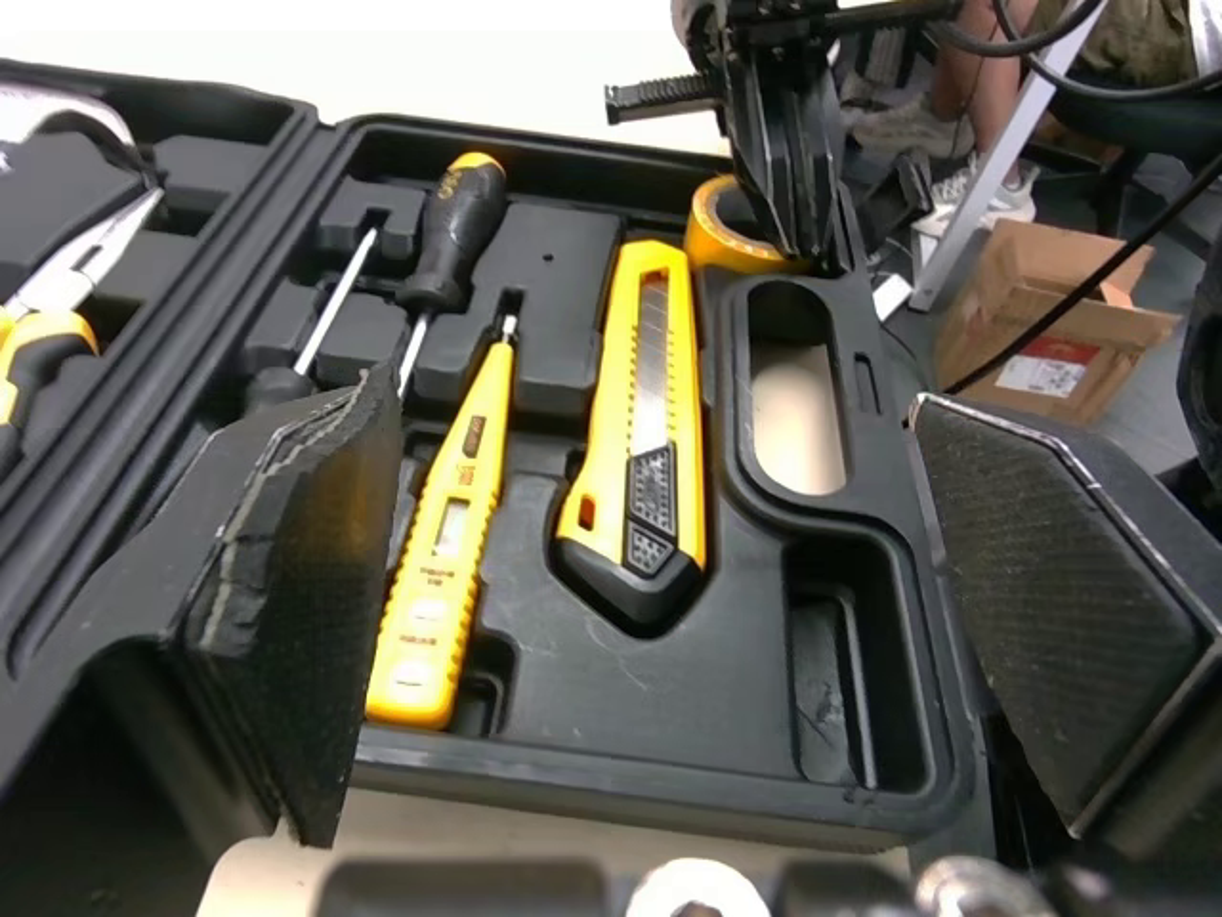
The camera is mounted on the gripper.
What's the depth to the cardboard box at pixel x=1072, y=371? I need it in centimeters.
The camera sees the cardboard box at pixel x=1072, y=371 at a depth of 123.0 cm.
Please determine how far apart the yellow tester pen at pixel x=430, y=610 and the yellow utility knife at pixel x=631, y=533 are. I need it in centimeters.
The Euclidean distance from the yellow tester pen at pixel x=430, y=610 to the yellow utility knife at pixel x=631, y=533 measures 4.9 cm.
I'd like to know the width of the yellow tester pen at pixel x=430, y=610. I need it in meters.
The span of the yellow tester pen at pixel x=430, y=610 from edge to edge is 0.018 m.
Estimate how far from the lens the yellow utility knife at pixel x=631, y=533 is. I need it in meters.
Seen from the camera, the yellow utility knife at pixel x=631, y=533 lies at a depth of 0.178 m.
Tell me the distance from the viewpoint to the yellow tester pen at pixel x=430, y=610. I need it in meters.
Seen from the camera, the yellow tester pen at pixel x=430, y=610 lies at a depth of 0.167 m.
